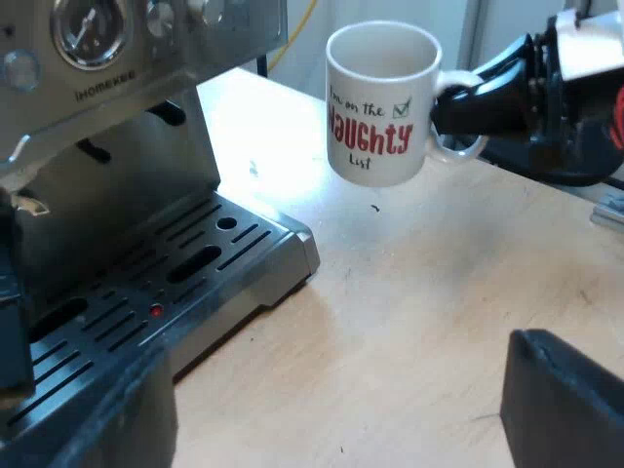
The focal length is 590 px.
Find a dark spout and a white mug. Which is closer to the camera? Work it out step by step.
Dark spout: at (166, 112), depth ≈ 43.2 cm
White mug: at (382, 102), depth ≈ 39.0 cm
Depths: 39.0 < 43.2
Answer: white mug
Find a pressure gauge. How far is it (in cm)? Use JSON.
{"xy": [90, 29], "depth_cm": 30.5}
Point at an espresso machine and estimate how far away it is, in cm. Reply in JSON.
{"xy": [117, 175], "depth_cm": 48.3}
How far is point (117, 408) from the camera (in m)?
0.09
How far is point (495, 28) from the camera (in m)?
1.31
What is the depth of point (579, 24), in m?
0.35
